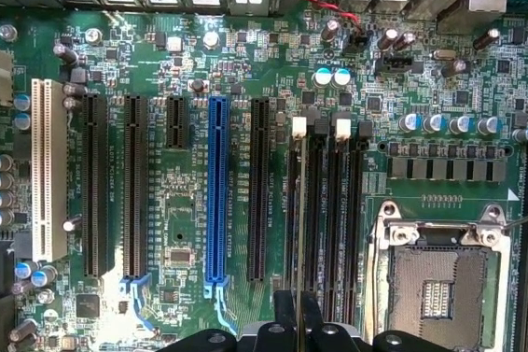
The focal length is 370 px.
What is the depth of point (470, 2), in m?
0.16
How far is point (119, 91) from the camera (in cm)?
18.3
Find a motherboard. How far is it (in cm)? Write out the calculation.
Position in the image: (208, 164)
Edge pixels: (4, 207), (523, 197)
Span in pixels = sqrt((523 - 4)^2 + (207 - 197)^2) = 519 px
Physical span: about 26.7 cm
Depth = focal length * physical span / span in pixels = 370 * 26.7 / 519 = 19.0 cm
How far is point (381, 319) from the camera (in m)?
0.19
